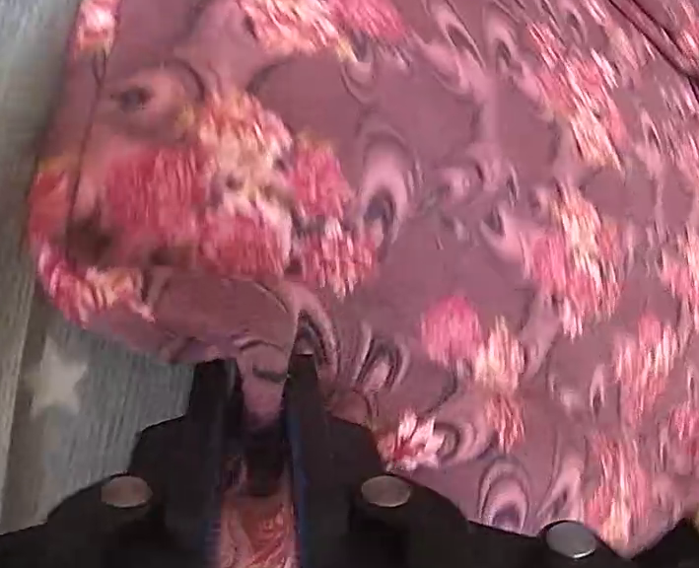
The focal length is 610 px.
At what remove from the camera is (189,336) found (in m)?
0.13

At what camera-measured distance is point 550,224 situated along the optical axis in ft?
0.74

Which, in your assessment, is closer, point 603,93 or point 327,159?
point 327,159

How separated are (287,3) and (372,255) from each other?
0.247ft

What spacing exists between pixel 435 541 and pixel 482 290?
0.13 meters

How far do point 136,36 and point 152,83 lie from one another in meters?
0.01

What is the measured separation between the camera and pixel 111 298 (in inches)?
4.81

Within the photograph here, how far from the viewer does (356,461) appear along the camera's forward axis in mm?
94

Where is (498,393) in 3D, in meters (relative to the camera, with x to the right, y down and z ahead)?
(0.051, 0.038, 0.201)

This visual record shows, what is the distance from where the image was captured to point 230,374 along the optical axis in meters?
0.12

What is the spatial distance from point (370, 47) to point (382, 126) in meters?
0.03

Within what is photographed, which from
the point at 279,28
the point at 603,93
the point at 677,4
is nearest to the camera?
the point at 279,28

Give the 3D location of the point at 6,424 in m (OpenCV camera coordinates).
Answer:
(-0.072, 0.032, 0.113)

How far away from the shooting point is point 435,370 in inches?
7.19

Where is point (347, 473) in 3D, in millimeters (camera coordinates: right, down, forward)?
(0, 29, 90)

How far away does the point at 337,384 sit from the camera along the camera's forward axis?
0.16m

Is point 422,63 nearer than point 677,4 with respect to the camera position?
Yes

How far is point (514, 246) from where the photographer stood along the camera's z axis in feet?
0.69

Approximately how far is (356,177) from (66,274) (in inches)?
3.28

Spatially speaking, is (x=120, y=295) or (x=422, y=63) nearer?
(x=120, y=295)

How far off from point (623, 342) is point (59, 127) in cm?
25.0

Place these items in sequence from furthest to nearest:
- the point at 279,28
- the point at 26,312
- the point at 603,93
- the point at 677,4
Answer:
1. the point at 677,4
2. the point at 603,93
3. the point at 279,28
4. the point at 26,312

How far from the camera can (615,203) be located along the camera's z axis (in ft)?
0.87
